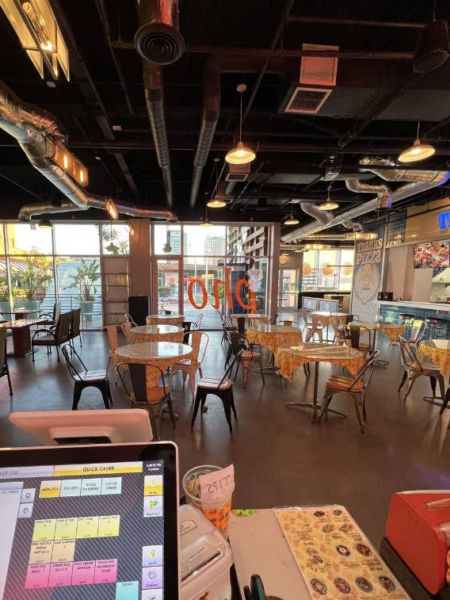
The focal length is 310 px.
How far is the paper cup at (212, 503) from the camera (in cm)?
84.2
